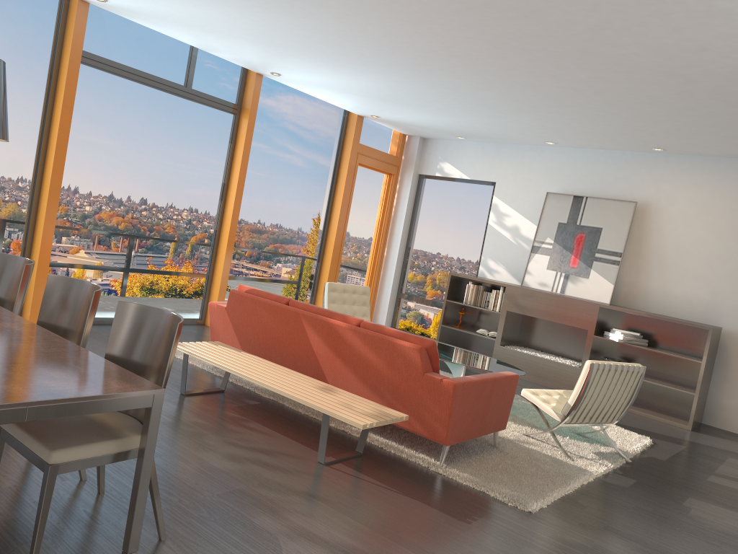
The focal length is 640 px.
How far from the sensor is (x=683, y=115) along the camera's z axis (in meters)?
6.14

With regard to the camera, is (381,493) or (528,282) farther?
(528,282)

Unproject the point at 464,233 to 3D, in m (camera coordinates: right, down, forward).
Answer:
(1.46, -0.58, 9.77)

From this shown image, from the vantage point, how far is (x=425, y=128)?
9367 mm

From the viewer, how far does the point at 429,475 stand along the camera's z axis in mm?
4195

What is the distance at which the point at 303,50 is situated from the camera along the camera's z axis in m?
6.33

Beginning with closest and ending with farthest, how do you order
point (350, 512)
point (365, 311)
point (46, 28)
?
point (350, 512), point (46, 28), point (365, 311)

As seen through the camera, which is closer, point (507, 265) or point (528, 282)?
point (528, 282)

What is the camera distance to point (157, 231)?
23.8 ft

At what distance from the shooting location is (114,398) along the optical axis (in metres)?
2.45

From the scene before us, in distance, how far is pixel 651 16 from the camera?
13.2 feet

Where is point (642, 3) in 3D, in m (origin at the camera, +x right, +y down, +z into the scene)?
(1.65, -1.61, 3.86)

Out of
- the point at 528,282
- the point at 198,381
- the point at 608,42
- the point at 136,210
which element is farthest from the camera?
the point at 528,282

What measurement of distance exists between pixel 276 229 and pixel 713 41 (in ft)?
18.9

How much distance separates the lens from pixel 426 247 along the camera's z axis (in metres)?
10.2

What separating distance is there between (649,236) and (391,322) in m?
4.17

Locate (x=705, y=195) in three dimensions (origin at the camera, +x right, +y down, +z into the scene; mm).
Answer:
(4062, -919, 7705)

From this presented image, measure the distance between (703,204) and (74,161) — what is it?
23.3 feet

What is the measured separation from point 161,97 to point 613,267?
576cm

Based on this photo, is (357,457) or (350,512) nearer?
(350,512)

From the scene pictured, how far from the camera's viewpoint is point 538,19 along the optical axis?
4.40 meters

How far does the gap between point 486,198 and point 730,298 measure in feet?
11.6

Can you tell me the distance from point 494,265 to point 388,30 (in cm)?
483
